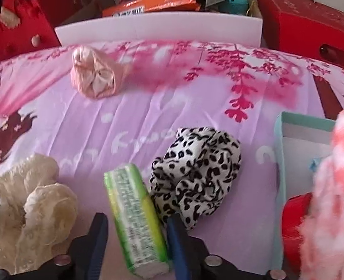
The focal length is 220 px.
what is distance between the pink satin cloth @ <95, 77> and the white board @ <159, 24> Answer: Roughly 18.5 centimetres.
what is distance between the leopard-print cloth @ <199, 174> and the green tissue pack @ <134, 217> Answer: Roughly 5.6 centimetres.
what is distance between the point at <196, 44> and the teal-rimmed box @ <279, 160> Answer: Roughly 23.4 centimetres.
